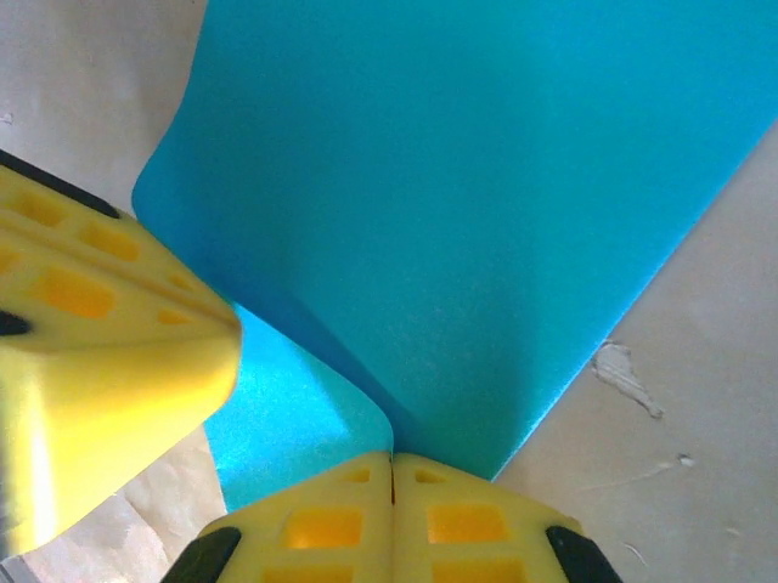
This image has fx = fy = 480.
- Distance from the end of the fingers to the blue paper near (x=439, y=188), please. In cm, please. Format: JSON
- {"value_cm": 5.6}
